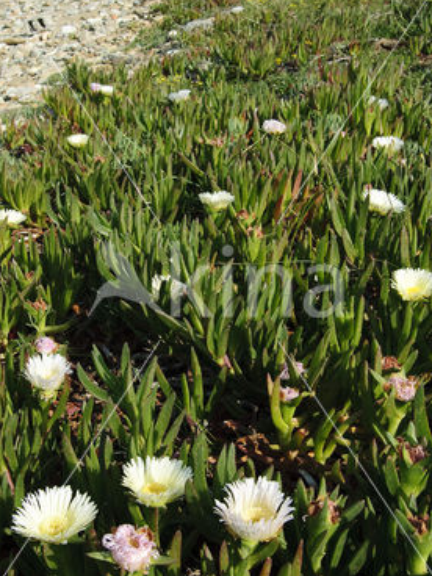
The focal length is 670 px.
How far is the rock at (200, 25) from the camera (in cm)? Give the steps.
Edge pixels: (182, 26), (213, 23)
Actual size ~ 26.9 cm
Size in the image = sqrt((213 - 182)**2 + (26 - 23)**2) = 31 px
Depth = focal length * actual size / size in the image = 670 * 26.9 / 31 = 581.4 cm
